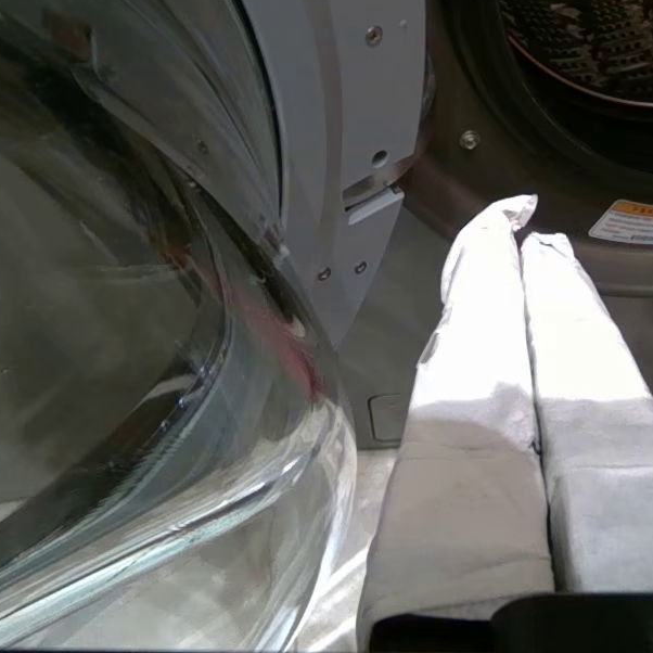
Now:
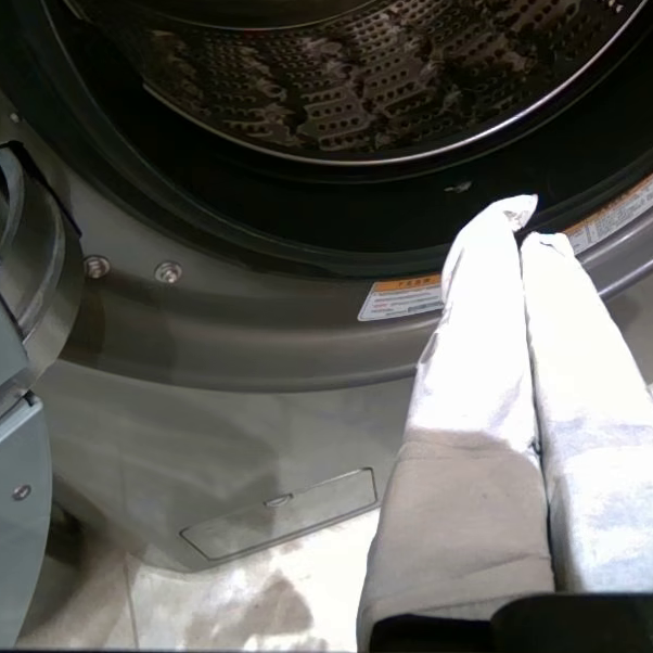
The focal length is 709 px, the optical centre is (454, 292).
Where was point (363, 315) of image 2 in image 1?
[594, 231]
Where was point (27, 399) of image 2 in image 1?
[392, 188]
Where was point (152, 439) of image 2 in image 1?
[392, 299]
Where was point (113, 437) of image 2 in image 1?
[366, 286]
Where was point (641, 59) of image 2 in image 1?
out of view
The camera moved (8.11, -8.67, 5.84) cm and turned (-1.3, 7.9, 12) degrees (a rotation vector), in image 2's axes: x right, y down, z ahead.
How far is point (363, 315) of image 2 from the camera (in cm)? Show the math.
Match in image 1: (594, 231)
Lens distortion: small
With the camera's turn undone = (594, 231) rotated by (1.3, -7.9, -12) degrees = (478, 199)
Parallax in y = 199 - 315 = -116 px
Pixels from centre = 199 - 292 = -93 px
Depth = (focal length * move down - pixels from centre * move ahead) / parallax = (709 * (-8.67) - (-93) * 5.84) / (-116) = (-6147.03 - (-543.12)) / (-116) = -5603.91 / (-116) = 48.3 cm
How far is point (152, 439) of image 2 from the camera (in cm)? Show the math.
Match in image 1: (392, 299)
Lens distortion: small
With the camera's turn undone = (392, 299) rotated by (1.3, -7.9, -12) degrees = (294, 306)
Parallax in x = 294 - 152 = 142 px
Pixels from centre = 294 - 454 = -160 px
Depth = (focal length * move right - pixels from centre * move ahead) / parallax = (709 * 8.11 - (-160) * 5.84) / 142 = (5749.99 - (-934.4)) / 142 = 6684.39 / 142 = 47.1 cm
